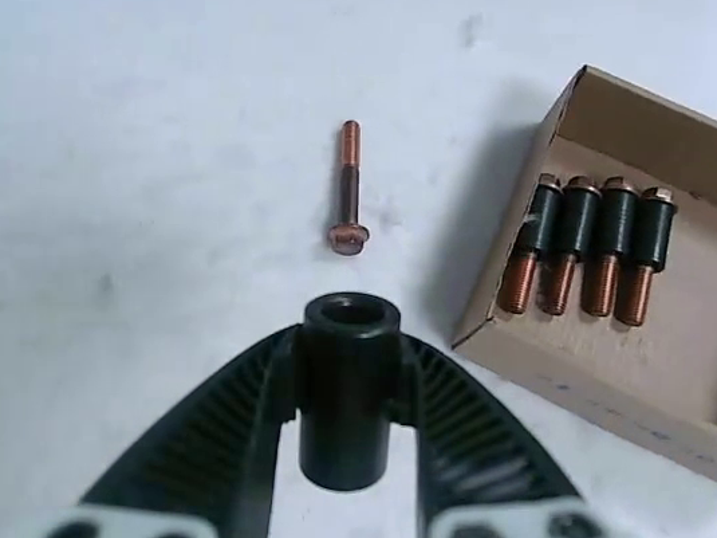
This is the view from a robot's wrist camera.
Operator: Please determine whether the spot at column 282, row 116 is closer to the camera than the spot at column 611, row 486. Return a boolean.
Robot: false
Operator: Which is the more distant of the spot at column 180, row 455 and the spot at column 275, row 326? Answer in a sentence.
Robot: The spot at column 275, row 326 is more distant.
Operator: If I drew a straight line from the spot at column 522, row 282 to the spot at column 282, row 116, how long would it be (mm)? Tell me briefly.
Robot: approx 149 mm
Operator: checking depth order, the spot at column 26, row 244 or the spot at column 247, row 44 nearer the camera? Answer in a sentence.
Robot: The nearer one is the spot at column 26, row 244.
